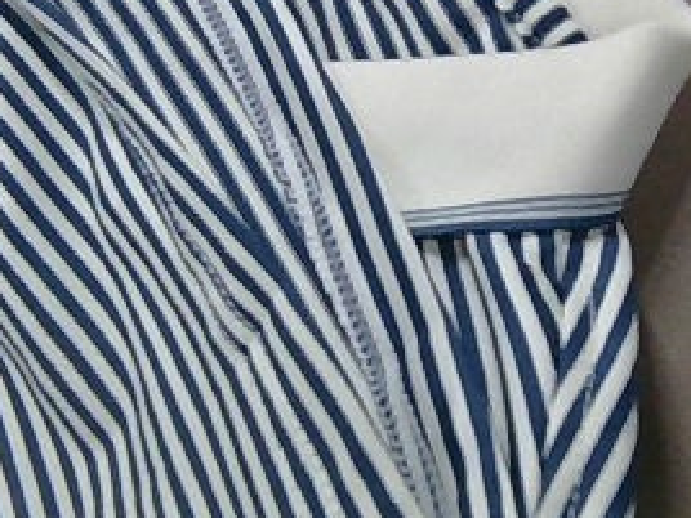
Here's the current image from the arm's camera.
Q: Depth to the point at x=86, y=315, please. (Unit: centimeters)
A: about 27.2 centimeters
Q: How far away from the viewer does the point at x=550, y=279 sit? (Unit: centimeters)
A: about 23.8 centimeters
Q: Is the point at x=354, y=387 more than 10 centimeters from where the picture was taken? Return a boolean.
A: true
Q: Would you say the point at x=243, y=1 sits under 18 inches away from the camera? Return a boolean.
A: true
